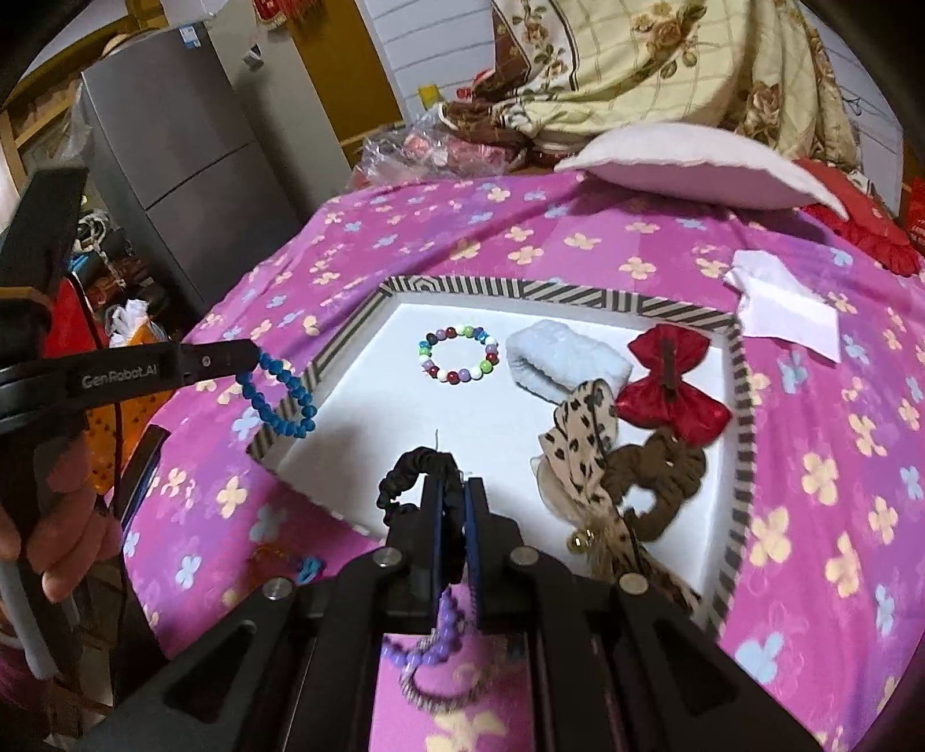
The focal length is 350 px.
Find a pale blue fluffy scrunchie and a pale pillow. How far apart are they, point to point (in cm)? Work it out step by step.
Pale blue fluffy scrunchie: pixel (550, 358), depth ≈ 21.8 cm
Pale pillow: pixel (679, 160), depth ≈ 28.4 cm
Gap across the image ≈ 33.5 cm
Depth gap = 28.4 − 21.8 = 6.6 cm
Total distance = √(gap across the image² + depth gap²) = √(33.5² + 6.6²) = 34.1 cm
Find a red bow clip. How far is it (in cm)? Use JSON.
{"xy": [657, 400], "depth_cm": 20.0}
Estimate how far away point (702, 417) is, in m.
0.178
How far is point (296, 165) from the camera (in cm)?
132.2
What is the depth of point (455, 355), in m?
0.301
